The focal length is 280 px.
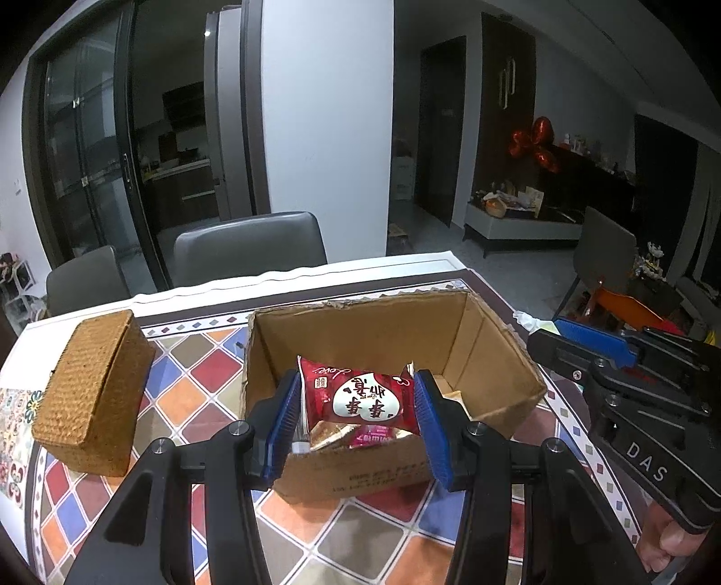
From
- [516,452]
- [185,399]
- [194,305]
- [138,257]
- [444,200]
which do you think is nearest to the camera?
[516,452]

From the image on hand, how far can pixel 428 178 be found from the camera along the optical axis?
3.02 metres

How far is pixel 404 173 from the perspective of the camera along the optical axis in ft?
10.59

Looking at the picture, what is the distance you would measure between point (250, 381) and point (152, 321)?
44.0cm

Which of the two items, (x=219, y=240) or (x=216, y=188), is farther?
(x=216, y=188)

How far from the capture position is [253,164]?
107.6cm

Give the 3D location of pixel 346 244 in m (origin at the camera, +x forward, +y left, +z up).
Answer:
(1.453, 0.056, 0.327)

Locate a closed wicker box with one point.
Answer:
(90, 392)

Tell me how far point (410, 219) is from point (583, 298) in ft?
6.41

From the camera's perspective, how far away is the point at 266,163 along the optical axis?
3.569ft

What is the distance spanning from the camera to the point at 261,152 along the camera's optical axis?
3.449 feet

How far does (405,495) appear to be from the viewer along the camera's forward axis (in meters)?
0.25

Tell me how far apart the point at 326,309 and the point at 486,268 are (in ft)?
7.03

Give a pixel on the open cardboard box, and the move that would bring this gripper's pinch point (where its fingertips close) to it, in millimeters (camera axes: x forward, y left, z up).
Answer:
[491, 360], offset (128, -139, -22)

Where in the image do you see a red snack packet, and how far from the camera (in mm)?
(361, 398), 107 mm

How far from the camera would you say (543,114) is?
1768 mm

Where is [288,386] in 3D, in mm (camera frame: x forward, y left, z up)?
(104, 27, -32)

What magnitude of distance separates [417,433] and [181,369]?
1.337ft

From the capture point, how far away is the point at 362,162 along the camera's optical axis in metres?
1.20

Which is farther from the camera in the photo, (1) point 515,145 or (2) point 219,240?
(1) point 515,145
